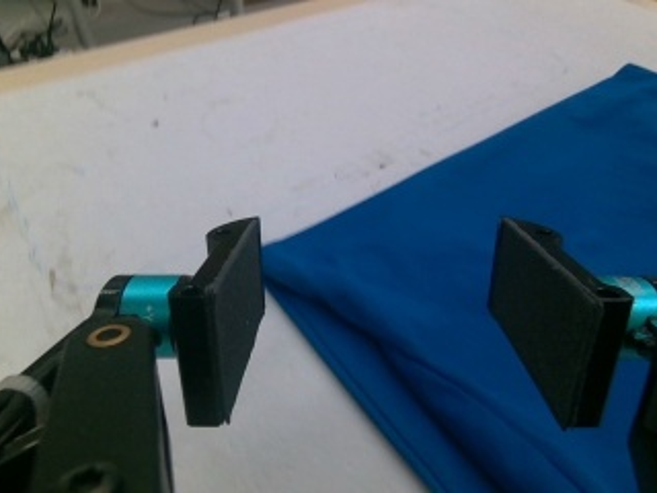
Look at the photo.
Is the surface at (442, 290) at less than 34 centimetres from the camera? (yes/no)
Yes
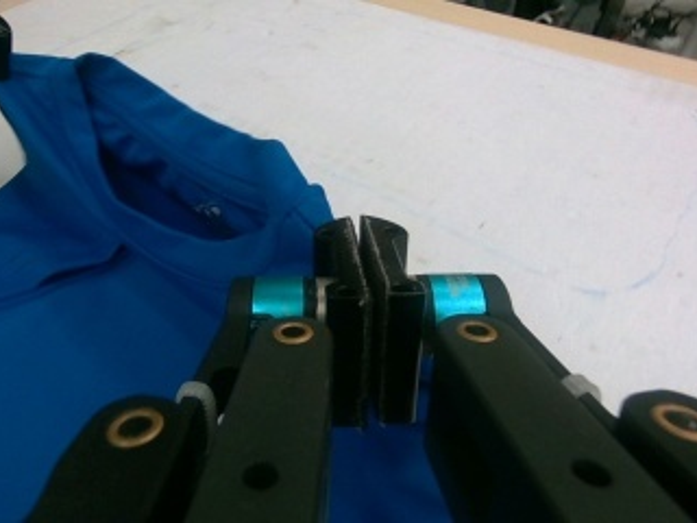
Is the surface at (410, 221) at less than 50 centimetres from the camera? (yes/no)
Yes
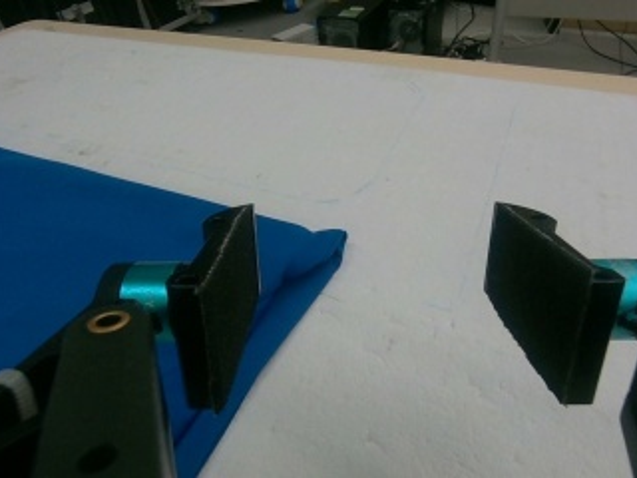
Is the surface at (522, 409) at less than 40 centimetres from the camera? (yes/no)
Yes
